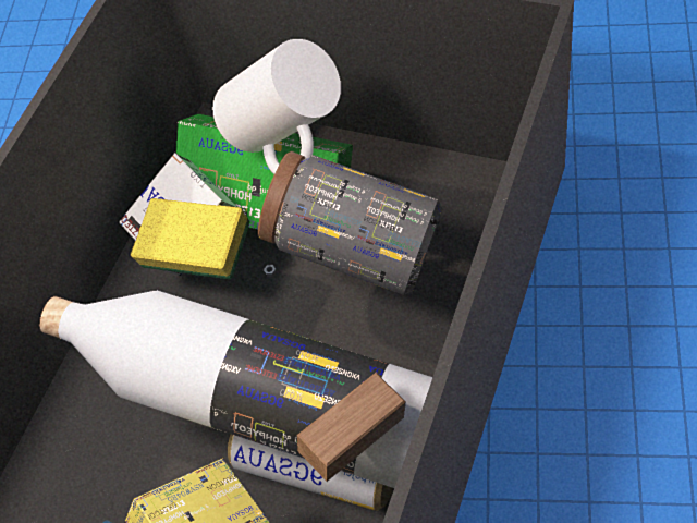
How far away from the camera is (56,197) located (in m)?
0.922

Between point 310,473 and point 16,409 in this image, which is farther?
point 16,409

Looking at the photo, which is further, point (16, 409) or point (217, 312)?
point (16, 409)

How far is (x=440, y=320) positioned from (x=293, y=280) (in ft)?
0.481

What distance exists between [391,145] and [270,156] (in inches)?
6.86

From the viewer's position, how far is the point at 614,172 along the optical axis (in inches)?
40.34

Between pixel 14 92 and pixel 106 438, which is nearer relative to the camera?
pixel 106 438

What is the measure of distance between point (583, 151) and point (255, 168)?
0.322 metres

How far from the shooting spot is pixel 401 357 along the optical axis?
0.945 meters

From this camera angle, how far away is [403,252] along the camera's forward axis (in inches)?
33.02

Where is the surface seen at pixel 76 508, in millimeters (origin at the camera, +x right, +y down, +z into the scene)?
(-231, 210, 910)

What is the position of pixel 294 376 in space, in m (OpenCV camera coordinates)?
(-0.039, 0.084, 0.780)

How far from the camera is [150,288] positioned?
1.022m

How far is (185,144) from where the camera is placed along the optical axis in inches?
39.81

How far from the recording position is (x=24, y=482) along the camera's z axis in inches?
36.60

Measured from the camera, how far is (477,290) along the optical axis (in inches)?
28.47

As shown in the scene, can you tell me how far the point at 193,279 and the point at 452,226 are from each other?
253 millimetres
